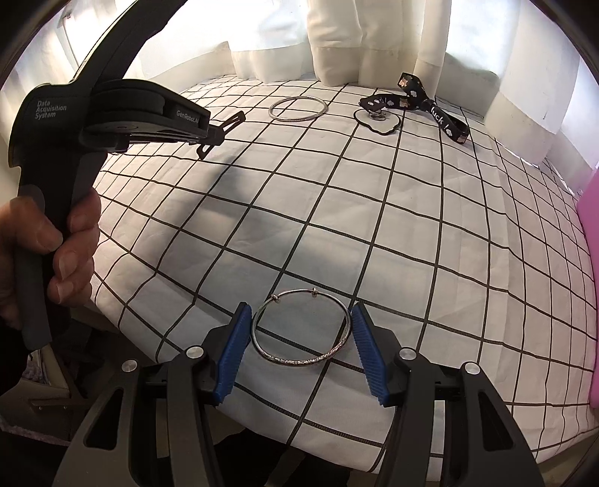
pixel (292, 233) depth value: 16 cm
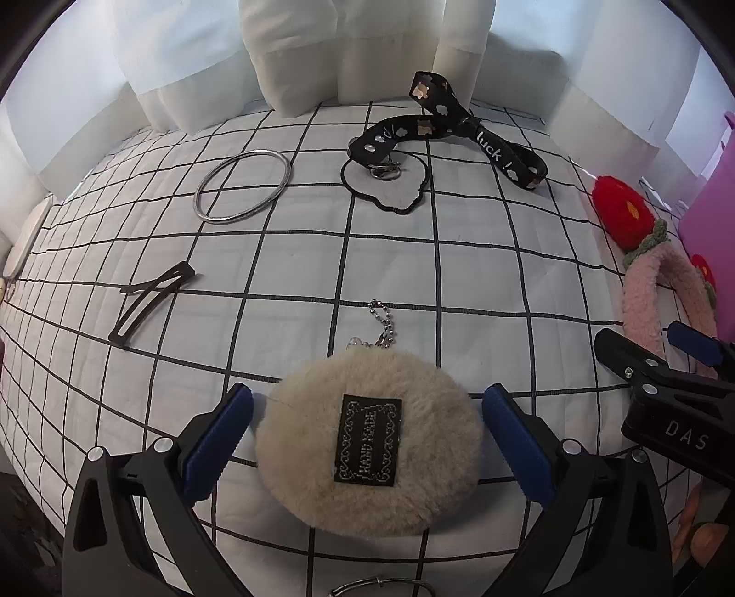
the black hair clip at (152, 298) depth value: 13 cm
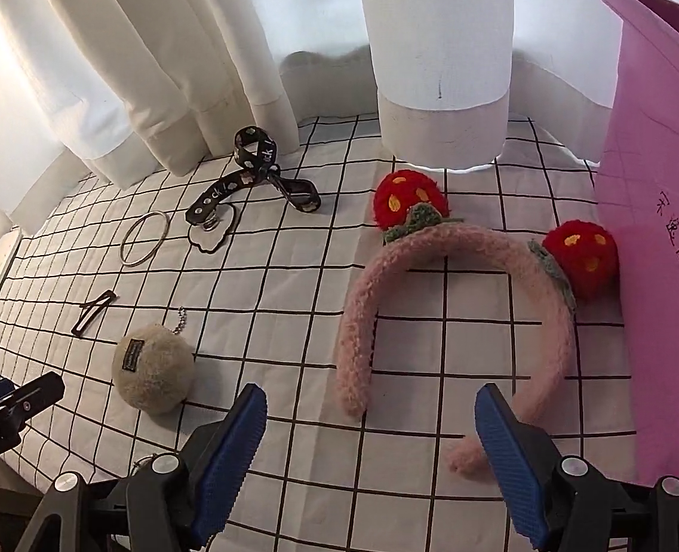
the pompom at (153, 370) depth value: 22 cm
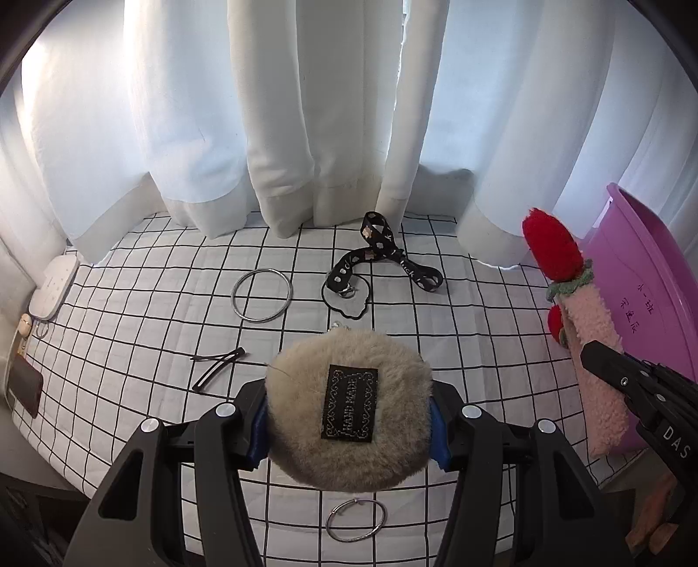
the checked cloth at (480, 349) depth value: 26 cm
